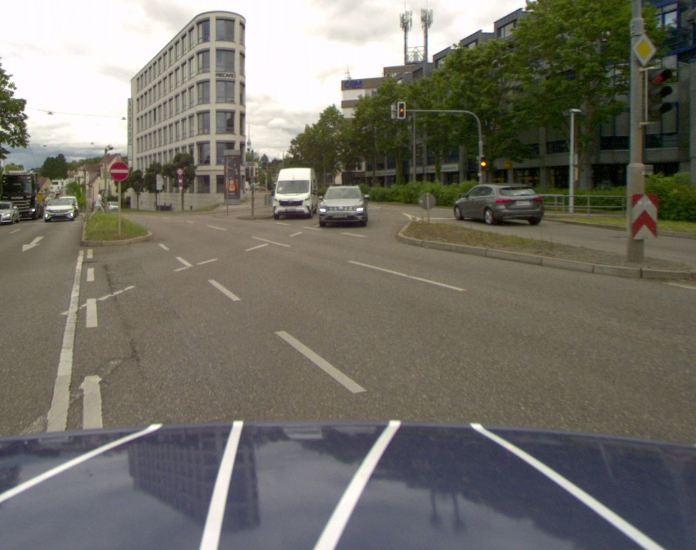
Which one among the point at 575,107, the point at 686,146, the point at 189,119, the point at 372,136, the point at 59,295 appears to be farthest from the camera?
the point at 372,136

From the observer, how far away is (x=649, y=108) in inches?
1410

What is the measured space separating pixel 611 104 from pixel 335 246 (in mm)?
25355

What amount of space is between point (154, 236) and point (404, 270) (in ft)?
32.5

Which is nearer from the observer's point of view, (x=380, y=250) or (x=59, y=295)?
(x=59, y=295)

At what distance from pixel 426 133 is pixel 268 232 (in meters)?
39.0

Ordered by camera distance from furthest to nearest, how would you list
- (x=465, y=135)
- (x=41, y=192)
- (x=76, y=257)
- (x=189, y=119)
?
(x=189, y=119)
(x=465, y=135)
(x=41, y=192)
(x=76, y=257)

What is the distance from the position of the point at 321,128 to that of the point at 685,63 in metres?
49.1

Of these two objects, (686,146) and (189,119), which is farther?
(189,119)

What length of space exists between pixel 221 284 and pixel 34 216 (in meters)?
29.8

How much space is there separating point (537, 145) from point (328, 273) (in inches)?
1476

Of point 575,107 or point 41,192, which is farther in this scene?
point 41,192

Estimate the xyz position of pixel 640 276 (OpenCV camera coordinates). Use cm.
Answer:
(438, -9, 868)

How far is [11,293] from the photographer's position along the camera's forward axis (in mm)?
6943

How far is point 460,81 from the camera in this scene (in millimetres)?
37894

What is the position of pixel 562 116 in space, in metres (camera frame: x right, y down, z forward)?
(13.01, -10.13, 31.77)

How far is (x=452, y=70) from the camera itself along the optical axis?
125 feet

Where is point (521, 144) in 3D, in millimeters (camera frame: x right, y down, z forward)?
(12533, -9980, 37741)

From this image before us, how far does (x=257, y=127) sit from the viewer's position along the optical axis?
170ft

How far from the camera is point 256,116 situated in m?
50.5

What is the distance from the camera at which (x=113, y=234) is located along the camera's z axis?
45.2 ft

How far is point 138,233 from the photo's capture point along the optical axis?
14.4 metres

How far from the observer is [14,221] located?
23946mm
